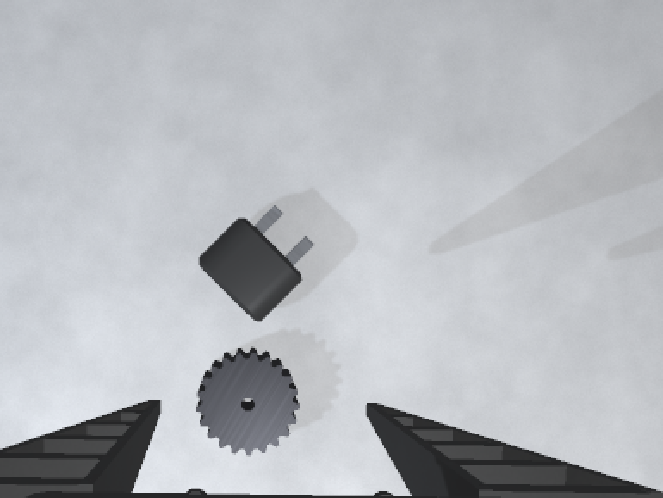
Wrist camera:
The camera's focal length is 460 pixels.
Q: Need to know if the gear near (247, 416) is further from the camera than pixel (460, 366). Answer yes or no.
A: No.
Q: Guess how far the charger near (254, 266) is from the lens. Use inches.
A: 8.5 in.
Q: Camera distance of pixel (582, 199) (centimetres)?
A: 27.6 cm.
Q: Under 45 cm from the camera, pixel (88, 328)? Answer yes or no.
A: Yes.
